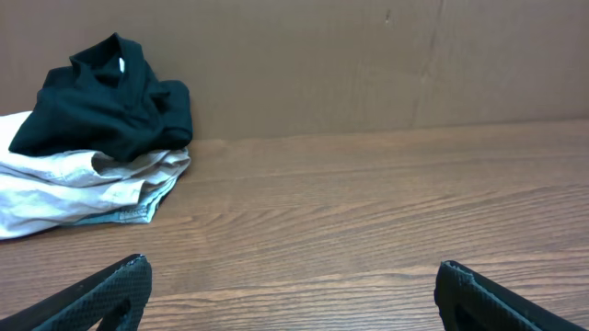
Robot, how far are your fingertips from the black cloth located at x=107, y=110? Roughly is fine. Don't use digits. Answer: Fourteen inches
